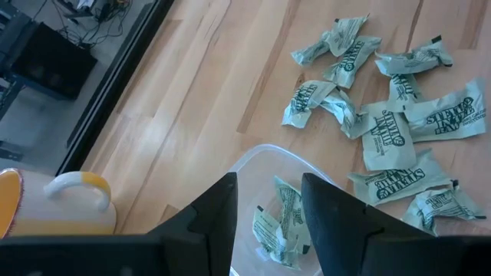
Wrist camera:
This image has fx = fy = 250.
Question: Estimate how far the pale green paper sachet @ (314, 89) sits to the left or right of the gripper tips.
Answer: Right by 4.8 centimeters

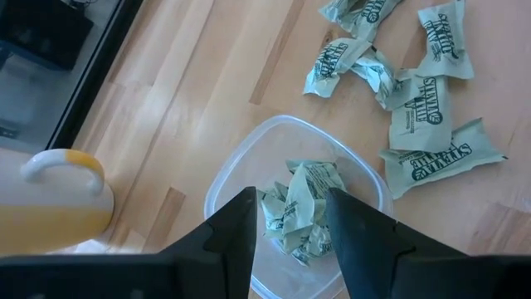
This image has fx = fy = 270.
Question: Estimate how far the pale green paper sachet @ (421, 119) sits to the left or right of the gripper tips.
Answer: Right by 8.2 centimeters

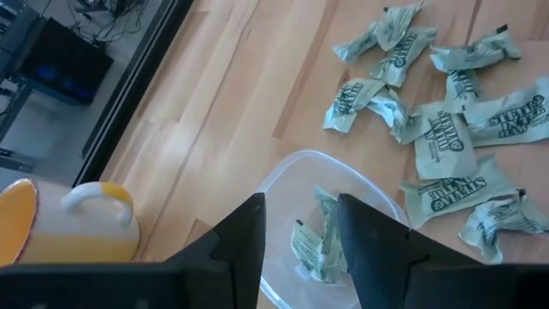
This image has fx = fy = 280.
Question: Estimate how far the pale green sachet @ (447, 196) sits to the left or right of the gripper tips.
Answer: Right by 9.5 centimeters

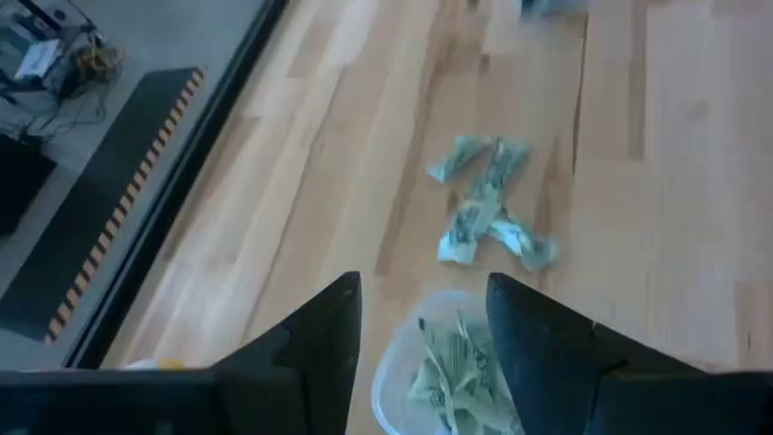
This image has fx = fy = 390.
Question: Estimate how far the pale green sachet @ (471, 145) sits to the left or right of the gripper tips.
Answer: Right by 5.4 centimeters

